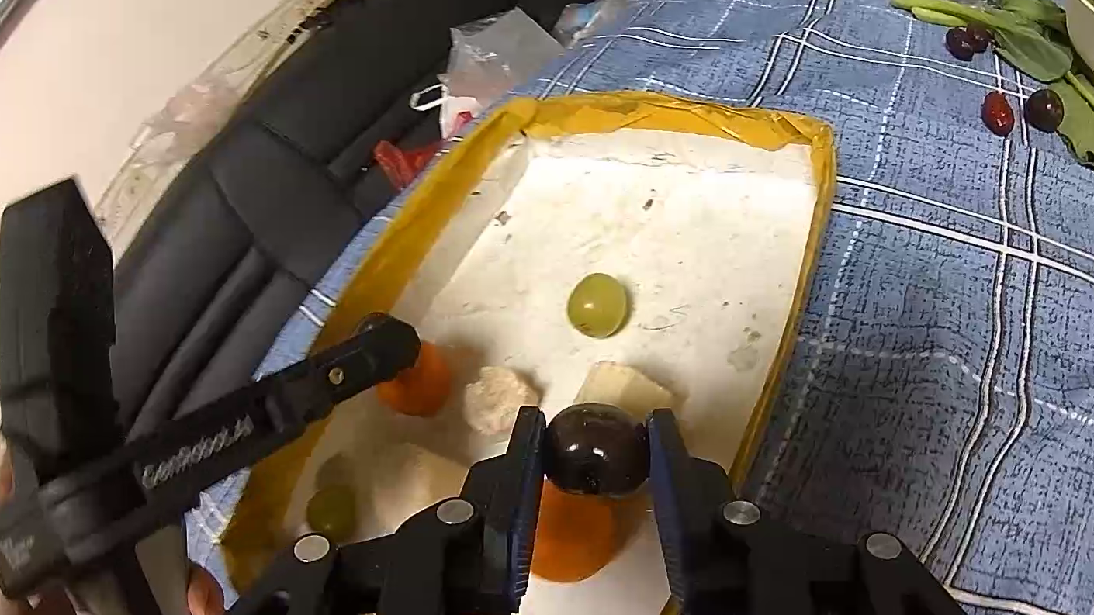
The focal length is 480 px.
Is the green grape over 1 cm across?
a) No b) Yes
b)
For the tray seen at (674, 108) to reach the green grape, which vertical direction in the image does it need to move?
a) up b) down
b)
